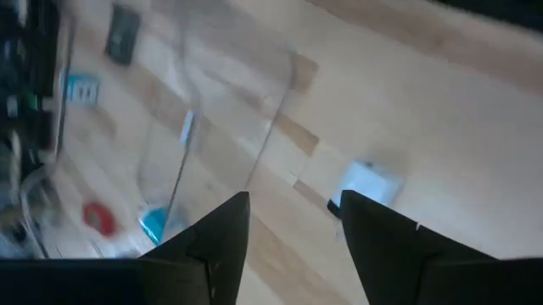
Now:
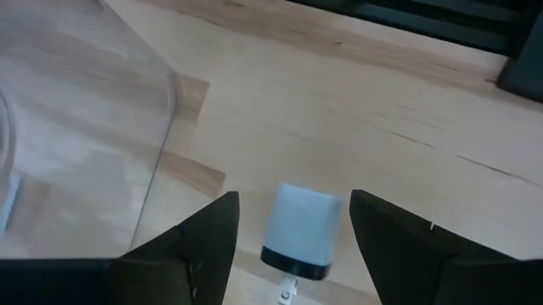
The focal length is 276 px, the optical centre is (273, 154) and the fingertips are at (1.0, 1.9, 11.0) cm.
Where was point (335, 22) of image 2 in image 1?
[443, 20]
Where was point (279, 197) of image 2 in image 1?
[349, 172]
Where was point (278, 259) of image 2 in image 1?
[338, 211]
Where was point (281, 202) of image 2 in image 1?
[349, 176]
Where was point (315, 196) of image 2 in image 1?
[375, 178]
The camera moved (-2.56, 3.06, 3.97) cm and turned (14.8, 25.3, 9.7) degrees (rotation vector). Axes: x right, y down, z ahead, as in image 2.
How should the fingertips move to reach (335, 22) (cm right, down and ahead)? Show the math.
Same point in image 1: (443, 20)
Lens distortion: small
With the camera's turn undone = (443, 20) rotated by (-14.8, -25.3, -9.7) degrees = (283, 100)
Shift in y = 100 − 22 = 78 px
Pixels from centre = 100 − 154 = -54 px
Depth = (focal length × move down − pixels from centre × move ahead) ÷ shift = (276 × 3.06 − (-54) × 3.97) ÷ 78 = (844.56 − (-214.38)) ÷ 78 = 1058.94 ÷ 78 = 13.6 cm
Right of the camera = (x − centre x) × depth ÷ focal length = (335 − 273) × 13.6 ÷ 276 = 3.1 cm
Down from the camera = (y − centre y) × depth ÷ focal length = (22 − 154) × 13.6 ÷ 276 = -6.5 cm
From the fingertips = (right, down, depth) − fingertips = (3.1, -6.5, 13.6) − (1.0, 1.9, 11.0) = (2.1, -8.4, 2.6) cm
Between the fingers? no
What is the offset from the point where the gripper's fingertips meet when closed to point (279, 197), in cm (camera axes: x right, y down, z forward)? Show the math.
Same point in image 1: (349, 172)
Lens distortion: small
With the camera's turn undone = (349, 172) rotated by (-14.8, -25.3, -9.7) degrees = (234, 243)
Shift in y = 243 − 197 = 46 px
Pixels from centre = 243 − 154 = 89 px
Depth = (focal length × move down − pixels from centre × move ahead) ÷ shift = (276 × 3.06 − 89 × 3.97) ÷ 46 = (844.56 − 353.33) ÷ 46 = 491.23 ÷ 46 = 10.7 cm
Right of the camera = (x − centre x) × depth ÷ focal length = (279 − 273) × 10.7 ÷ 276 = 0.2 cm
Down from the camera = (y − centre y) × depth ÷ focal length = (197 − 154) × 10.7 ÷ 276 = 1.7 cm
From the fingertips = (right, down, depth) − fingertips = (0.2, 1.7, 10.7) − (1.0, 1.9, 11.0) = (-0.8, -0.2, -0.3) cm
Between the fingers? yes
